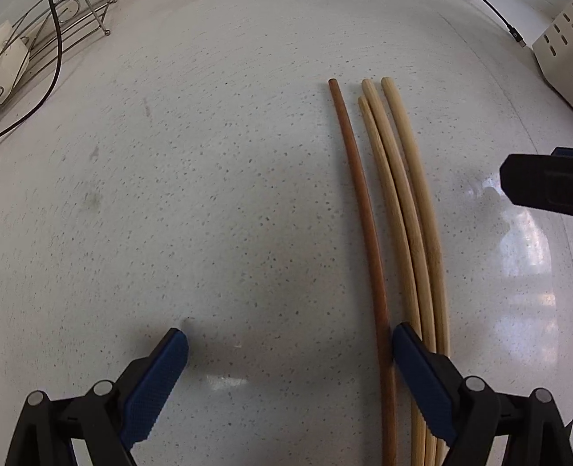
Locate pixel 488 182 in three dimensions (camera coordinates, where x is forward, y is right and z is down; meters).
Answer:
(0.129, 0.120, -0.033)

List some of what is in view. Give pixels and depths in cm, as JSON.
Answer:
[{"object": "white speckled counter", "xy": [161, 205], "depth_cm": 12.8}]

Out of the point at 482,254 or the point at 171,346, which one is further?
the point at 482,254

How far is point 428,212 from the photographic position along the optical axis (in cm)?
12.2

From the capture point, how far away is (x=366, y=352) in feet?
0.370

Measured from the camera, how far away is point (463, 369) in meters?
0.109

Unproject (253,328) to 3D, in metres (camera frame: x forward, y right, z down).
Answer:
(0.116, -0.015, 0.042)

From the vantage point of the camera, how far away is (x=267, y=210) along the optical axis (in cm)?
12.6

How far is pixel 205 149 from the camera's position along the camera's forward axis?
13.4 cm

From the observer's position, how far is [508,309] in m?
0.114

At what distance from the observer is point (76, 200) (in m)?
0.130

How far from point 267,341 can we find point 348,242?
58 millimetres

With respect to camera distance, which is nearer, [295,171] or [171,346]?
[171,346]

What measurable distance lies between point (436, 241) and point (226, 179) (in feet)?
0.350

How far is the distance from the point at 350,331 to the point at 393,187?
71 millimetres

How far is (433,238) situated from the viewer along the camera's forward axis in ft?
0.392

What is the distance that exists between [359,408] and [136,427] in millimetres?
98

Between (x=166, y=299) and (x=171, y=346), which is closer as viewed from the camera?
(x=171, y=346)
